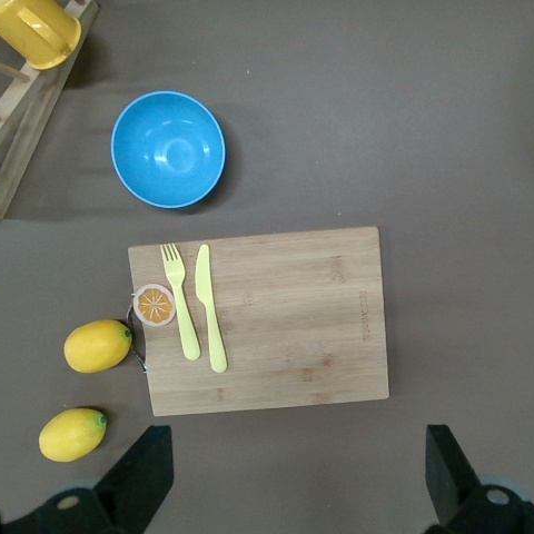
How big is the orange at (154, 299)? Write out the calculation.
Real size ≈ 5.7 cm
Opposite edges: (154, 284), (154, 326)
Size in the image = 326 - 284 = 42 px
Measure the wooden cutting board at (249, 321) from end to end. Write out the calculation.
Real size ≈ 32.3 cm
Opposite edges: (143, 330), (383, 312)
Size in the image = sqrt((383 - 143)^2 + (330 - 312)^2) = 241 px
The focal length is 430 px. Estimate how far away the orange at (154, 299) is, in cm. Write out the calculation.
Distance = focal length * real size / size in the image = 430 * 5.7 / 42 = 58.4 cm
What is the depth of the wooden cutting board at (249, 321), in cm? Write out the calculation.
Distance = focal length * real size / size in the image = 430 * 32.3 / 241 = 57.6 cm
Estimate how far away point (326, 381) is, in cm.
59.2
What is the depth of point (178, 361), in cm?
58.6
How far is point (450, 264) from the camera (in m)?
0.583
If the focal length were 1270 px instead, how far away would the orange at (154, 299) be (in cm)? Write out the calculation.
Distance = focal length * real size / size in the image = 1270 * 5.7 / 42 = 172.4 cm
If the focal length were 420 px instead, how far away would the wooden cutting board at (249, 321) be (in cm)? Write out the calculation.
Distance = focal length * real size / size in the image = 420 * 32.3 / 241 = 56.3 cm
